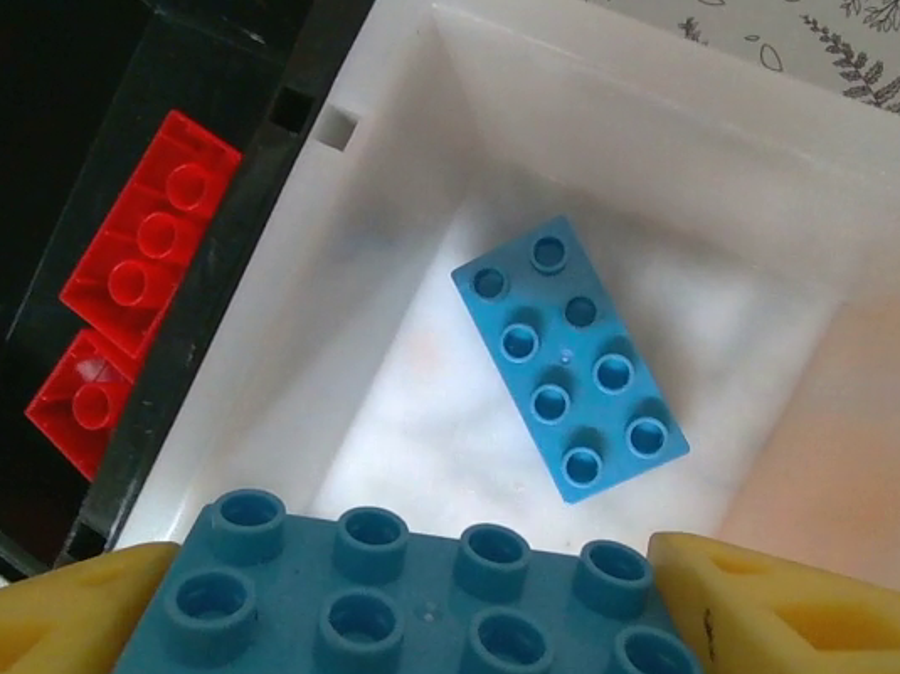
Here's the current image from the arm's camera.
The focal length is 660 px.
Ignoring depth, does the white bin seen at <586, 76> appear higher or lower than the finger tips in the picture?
higher
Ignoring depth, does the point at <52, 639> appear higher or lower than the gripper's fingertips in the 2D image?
lower
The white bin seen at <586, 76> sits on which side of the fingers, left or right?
right
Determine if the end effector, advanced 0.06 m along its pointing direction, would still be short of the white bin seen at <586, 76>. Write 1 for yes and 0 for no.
0
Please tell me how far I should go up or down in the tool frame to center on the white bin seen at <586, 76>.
0.062 m up
